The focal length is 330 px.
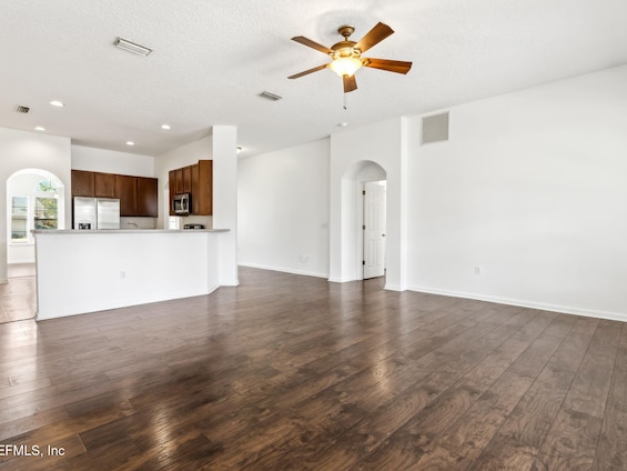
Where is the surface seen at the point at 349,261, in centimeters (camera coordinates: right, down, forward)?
(75, 56, 715)

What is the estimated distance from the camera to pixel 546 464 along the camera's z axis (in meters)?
1.70

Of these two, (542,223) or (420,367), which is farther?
(542,223)

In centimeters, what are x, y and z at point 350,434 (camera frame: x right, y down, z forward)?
(20, 113, 187)

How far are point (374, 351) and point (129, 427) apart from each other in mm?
2066

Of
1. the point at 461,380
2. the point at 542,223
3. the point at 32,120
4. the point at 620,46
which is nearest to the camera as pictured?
the point at 461,380

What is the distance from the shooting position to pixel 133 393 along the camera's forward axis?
225 cm

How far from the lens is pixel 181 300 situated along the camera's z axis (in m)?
5.08

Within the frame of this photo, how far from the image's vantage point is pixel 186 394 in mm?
2258

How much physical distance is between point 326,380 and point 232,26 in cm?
331

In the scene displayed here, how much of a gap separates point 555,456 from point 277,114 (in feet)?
17.9

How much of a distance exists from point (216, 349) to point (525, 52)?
15.2 ft

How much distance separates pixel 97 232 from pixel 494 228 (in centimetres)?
578

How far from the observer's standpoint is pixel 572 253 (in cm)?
459

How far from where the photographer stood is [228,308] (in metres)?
4.67

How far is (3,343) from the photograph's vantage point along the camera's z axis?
10.2ft

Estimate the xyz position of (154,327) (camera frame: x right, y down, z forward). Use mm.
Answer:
(-1854, 1065, 3728)

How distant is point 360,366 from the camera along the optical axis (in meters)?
2.79

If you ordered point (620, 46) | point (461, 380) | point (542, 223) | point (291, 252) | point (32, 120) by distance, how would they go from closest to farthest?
point (461, 380) < point (620, 46) < point (542, 223) < point (32, 120) < point (291, 252)

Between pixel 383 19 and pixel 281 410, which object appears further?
pixel 383 19

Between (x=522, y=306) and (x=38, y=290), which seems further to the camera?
(x=522, y=306)

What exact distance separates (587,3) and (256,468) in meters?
4.37

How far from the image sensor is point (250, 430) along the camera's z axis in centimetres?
188
